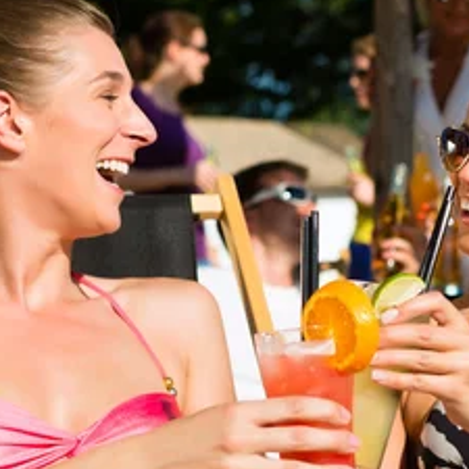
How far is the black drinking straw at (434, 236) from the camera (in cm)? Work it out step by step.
Opposite edges: (453, 186), (423, 282)
Physical size ≈ 16.2 cm
Apparent size = sqrt((453 - 423)^2 + (282 - 186)^2) = 101 px
Focal length ≈ 1480 px
Depth = focal length * physical size / apparent size = 1480 * 16.2 / 101 = 237.4 cm
